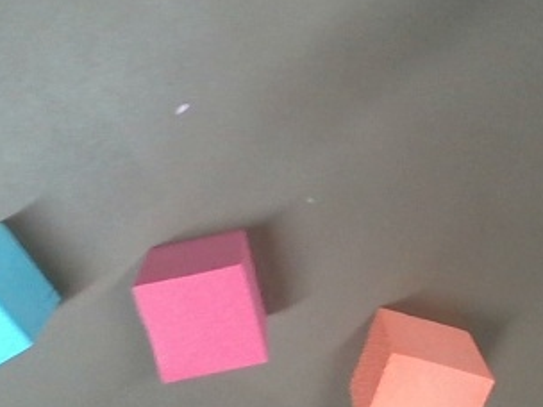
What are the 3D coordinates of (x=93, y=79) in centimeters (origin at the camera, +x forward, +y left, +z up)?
(39.3, 9.9, 6.9)

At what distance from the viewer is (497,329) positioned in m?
0.44

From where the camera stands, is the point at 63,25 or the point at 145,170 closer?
the point at 63,25

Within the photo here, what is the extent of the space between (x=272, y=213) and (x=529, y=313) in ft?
0.59

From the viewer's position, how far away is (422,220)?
420mm

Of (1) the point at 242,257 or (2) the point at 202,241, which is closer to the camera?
(1) the point at 242,257

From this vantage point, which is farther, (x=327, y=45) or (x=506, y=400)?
(x=506, y=400)

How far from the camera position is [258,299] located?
15.72 inches

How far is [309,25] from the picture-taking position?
386 mm

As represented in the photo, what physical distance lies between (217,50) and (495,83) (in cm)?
16.0

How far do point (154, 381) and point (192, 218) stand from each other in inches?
4.49

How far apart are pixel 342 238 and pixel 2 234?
200mm

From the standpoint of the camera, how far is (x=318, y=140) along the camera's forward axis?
0.41 m

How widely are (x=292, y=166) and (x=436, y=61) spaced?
102 millimetres

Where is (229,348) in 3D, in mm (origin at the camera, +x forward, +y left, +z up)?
(377, 23, -79)

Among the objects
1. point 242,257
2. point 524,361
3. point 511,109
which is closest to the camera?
point 242,257

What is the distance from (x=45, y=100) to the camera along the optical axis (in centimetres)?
39.6

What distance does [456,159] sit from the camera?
0.41 metres

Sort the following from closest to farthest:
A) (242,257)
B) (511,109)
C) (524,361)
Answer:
(242,257)
(511,109)
(524,361)

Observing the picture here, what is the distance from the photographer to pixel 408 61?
1.286ft

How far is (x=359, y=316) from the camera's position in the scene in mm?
438

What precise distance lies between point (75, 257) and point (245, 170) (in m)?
0.12

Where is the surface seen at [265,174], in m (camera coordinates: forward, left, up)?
(0.410, 0.003, 0.017)
